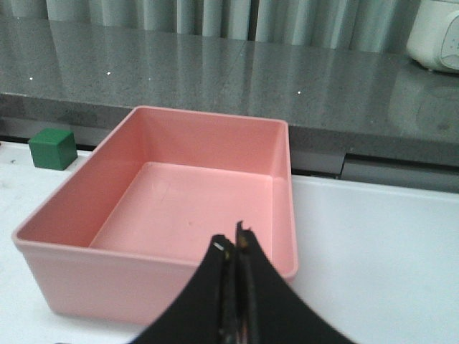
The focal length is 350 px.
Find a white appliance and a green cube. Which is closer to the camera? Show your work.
White appliance: pixel (432, 44), depth ~ 86.8 cm
Green cube: pixel (53, 147), depth ~ 55.0 cm
Comparison: 55.0 < 86.8
Closer: green cube
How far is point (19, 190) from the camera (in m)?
0.520
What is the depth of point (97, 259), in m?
0.290
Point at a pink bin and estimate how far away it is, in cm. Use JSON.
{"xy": [113, 245], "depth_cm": 43.0}
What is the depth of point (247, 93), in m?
0.680
